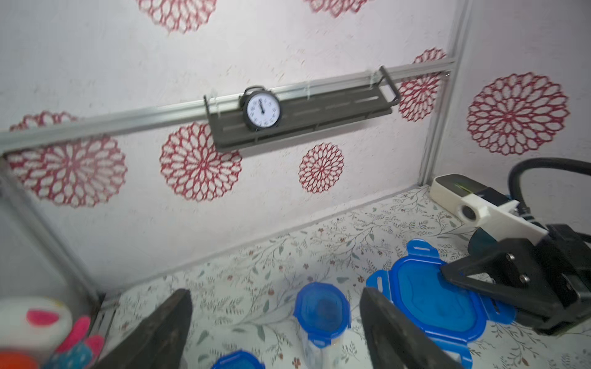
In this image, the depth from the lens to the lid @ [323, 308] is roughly 13 in.
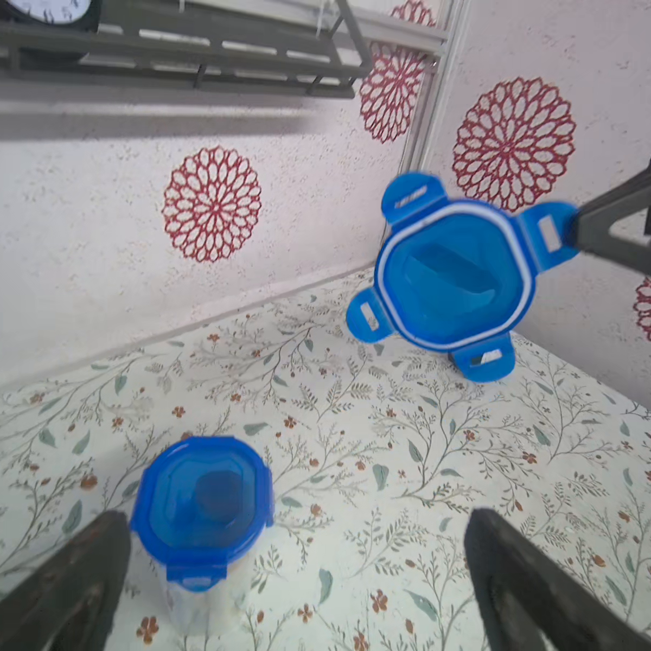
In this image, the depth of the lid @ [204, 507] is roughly 9 in.
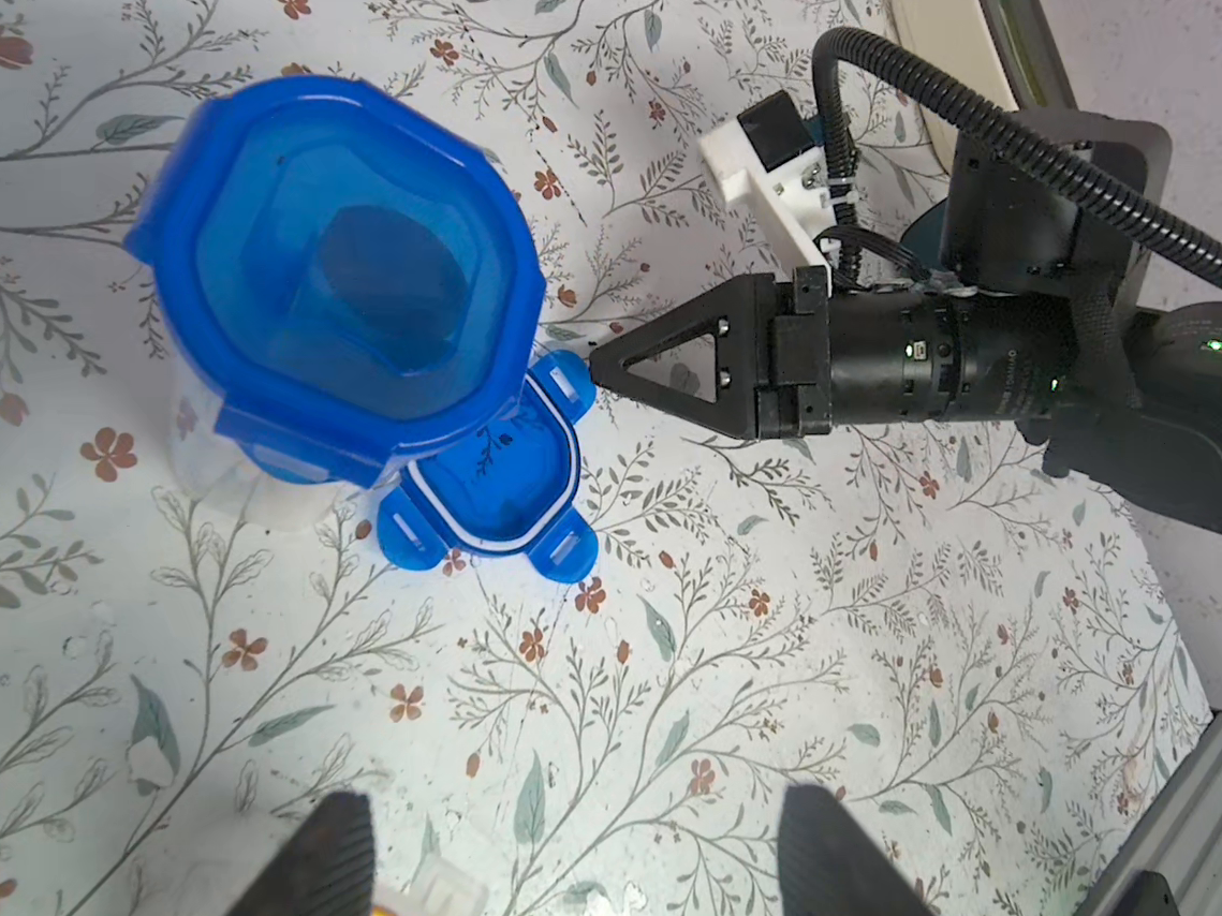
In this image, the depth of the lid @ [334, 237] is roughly 7 in.
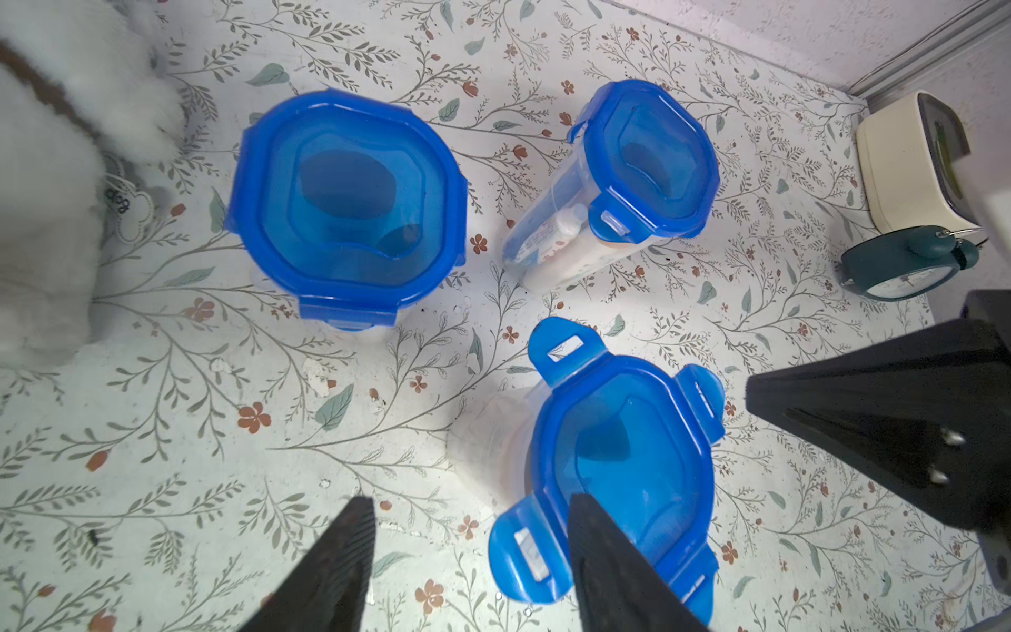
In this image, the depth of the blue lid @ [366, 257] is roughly 5 in.
